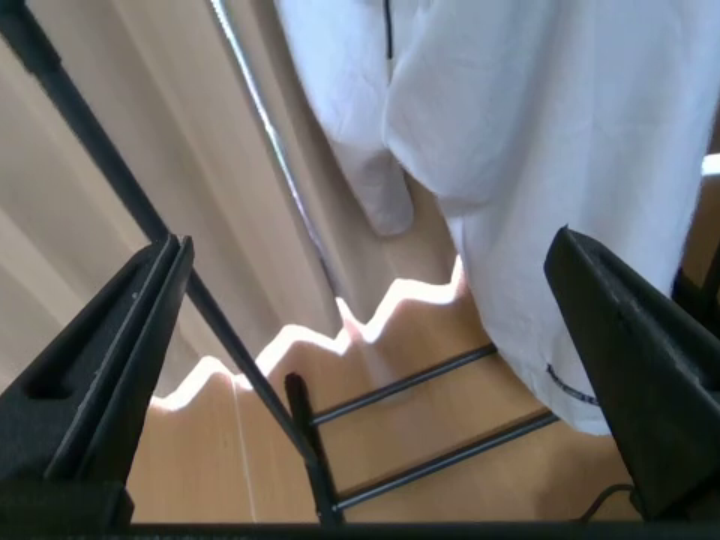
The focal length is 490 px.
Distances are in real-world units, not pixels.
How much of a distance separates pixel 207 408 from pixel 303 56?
77.0 centimetres

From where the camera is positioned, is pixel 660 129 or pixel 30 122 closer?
pixel 660 129

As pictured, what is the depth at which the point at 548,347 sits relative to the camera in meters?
0.524

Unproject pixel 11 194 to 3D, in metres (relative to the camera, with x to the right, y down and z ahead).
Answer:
(-0.492, -0.107, 0.655)

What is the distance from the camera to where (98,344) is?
100mm

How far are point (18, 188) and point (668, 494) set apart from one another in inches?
31.21

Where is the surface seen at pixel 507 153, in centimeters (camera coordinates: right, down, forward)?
(10.5, -8.4, 36.3)

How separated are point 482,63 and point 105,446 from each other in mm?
303

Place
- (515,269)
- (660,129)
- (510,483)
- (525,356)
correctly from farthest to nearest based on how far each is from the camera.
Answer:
(510,483)
(525,356)
(515,269)
(660,129)

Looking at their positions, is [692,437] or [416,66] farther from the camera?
[416,66]

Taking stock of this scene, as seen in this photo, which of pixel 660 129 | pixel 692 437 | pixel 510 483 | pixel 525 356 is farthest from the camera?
pixel 510 483

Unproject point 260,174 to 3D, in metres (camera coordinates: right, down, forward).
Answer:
(-0.155, -0.145, 0.738)

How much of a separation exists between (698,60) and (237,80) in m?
0.517

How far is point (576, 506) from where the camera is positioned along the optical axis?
0.760 meters

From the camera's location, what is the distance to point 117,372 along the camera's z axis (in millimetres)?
99

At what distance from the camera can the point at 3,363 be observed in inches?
33.99

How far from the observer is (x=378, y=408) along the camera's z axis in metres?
0.917

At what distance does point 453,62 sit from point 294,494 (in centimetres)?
75.9

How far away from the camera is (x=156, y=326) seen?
11.6 centimetres

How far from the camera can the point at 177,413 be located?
3.302ft

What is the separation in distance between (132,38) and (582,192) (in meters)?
0.580

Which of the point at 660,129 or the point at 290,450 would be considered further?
the point at 290,450

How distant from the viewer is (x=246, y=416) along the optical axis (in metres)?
0.966
